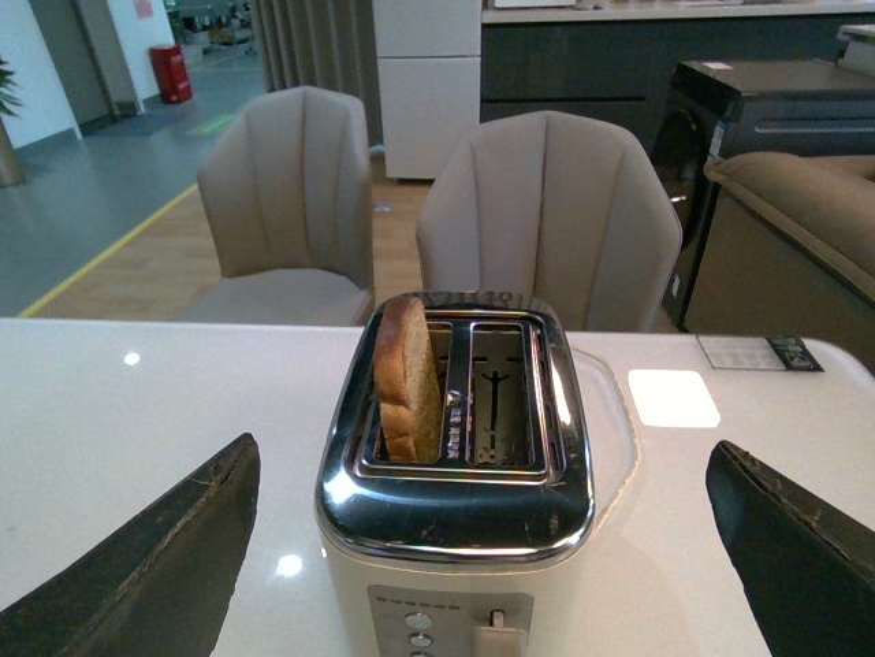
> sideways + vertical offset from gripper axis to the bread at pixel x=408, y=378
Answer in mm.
27 mm to the left, then 120 mm down
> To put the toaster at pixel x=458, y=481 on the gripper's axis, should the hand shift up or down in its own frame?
down
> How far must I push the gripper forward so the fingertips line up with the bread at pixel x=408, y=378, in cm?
~19.9 cm
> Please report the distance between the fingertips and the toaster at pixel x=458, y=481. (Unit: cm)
~19.5 cm
